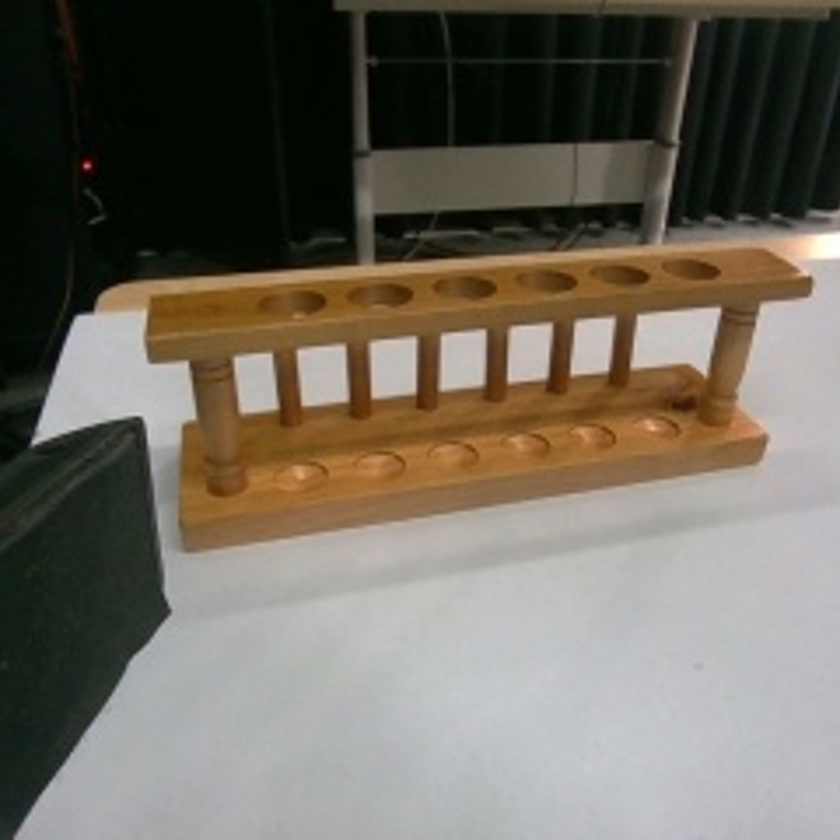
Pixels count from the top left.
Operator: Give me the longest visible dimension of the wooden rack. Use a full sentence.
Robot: Lengthwise, the wooden rack comes in at around 8.5 inches.
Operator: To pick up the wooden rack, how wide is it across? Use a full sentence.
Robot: The wooden rack has a width of 3.6 inches.
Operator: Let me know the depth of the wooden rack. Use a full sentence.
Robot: Measured from the camera, the wooden rack is 11.6 inches away.
